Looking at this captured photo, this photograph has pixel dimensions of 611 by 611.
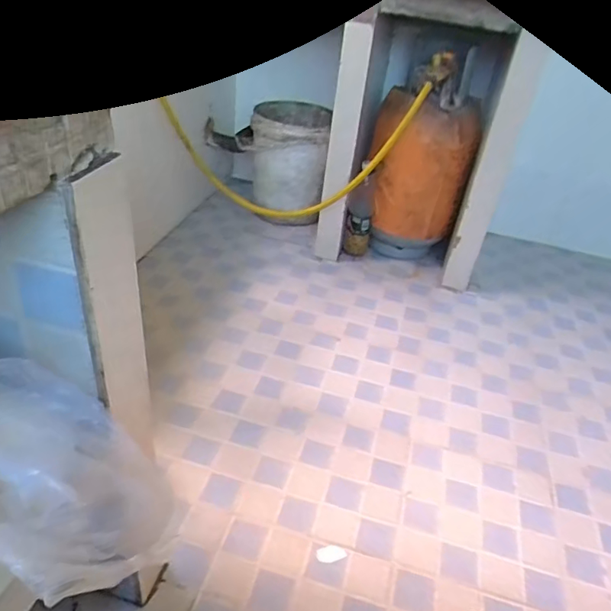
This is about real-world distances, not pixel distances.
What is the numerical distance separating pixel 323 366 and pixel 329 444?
245 mm

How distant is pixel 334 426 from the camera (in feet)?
3.723

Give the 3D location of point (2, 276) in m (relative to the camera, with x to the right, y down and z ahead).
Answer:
(-0.286, -0.028, 0.502)

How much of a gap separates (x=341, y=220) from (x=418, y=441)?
73.2 centimetres

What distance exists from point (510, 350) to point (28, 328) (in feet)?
3.904

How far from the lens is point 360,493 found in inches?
40.07

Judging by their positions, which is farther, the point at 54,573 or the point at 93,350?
the point at 93,350

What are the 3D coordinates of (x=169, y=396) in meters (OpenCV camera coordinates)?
(-0.290, 0.194, 1.132)

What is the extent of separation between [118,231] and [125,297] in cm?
7.6

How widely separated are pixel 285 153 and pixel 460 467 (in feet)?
3.495

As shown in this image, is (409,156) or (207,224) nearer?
(409,156)

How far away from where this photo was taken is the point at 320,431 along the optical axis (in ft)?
3.681

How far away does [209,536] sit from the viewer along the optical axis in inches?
36.57

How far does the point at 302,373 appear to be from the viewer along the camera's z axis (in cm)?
127.5

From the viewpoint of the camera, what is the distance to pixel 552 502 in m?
1.048

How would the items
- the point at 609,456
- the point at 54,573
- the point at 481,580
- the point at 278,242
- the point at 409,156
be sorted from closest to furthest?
the point at 54,573, the point at 481,580, the point at 609,456, the point at 409,156, the point at 278,242

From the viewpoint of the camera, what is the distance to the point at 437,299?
152.1 centimetres

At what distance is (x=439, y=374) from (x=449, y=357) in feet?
0.219

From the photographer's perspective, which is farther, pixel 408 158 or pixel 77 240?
pixel 408 158

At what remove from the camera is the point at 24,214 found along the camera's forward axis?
0.458 m

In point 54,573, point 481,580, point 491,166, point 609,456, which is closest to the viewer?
point 54,573

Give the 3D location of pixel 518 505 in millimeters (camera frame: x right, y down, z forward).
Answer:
(413, 388, 1029)

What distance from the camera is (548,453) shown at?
3.729ft
